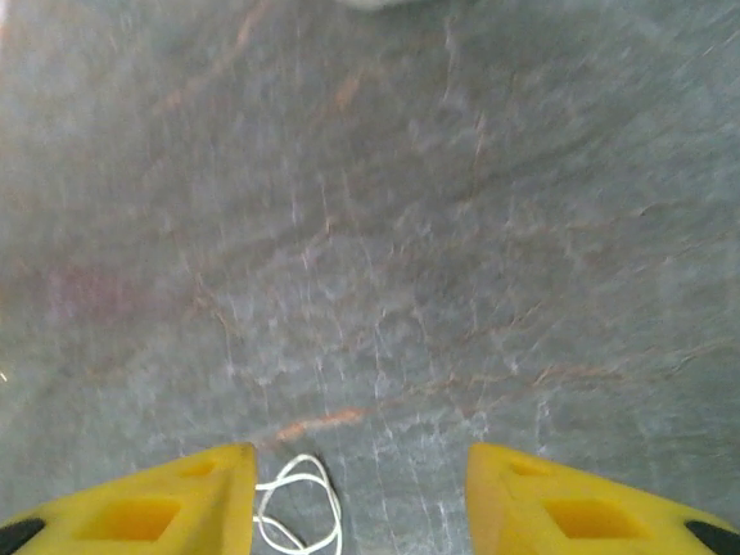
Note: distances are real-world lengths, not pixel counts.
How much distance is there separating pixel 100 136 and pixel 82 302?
0.464ft

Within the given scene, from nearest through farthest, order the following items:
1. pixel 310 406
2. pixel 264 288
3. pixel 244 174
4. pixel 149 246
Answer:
pixel 310 406, pixel 264 288, pixel 244 174, pixel 149 246

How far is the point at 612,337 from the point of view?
0.584 feet

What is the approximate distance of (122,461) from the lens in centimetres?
31.9

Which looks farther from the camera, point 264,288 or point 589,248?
point 264,288

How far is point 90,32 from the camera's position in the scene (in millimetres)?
465

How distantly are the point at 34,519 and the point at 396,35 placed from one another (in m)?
0.255

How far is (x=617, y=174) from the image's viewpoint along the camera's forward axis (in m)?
0.187

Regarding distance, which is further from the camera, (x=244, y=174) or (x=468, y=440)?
(x=244, y=174)

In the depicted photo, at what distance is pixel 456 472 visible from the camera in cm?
19.9

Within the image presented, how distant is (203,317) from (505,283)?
0.184m

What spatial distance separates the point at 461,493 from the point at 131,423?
22.8 centimetres

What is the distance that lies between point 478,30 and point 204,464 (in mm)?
222

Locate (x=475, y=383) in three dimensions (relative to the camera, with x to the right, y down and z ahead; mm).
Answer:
(42, 42, 202)

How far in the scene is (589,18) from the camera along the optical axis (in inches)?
8.01

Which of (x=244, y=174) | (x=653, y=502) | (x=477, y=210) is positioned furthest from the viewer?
(x=244, y=174)

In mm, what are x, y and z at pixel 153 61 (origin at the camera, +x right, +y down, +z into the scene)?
(-170, -170, 389)

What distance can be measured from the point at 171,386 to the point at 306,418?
10.9cm

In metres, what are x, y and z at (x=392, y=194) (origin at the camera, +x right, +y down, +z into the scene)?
(0.011, -0.040, 0.241)

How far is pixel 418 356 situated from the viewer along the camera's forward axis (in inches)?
8.59

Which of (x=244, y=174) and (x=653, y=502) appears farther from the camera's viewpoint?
(x=244, y=174)

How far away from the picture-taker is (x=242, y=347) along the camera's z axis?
0.278 m

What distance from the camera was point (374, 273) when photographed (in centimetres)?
23.9
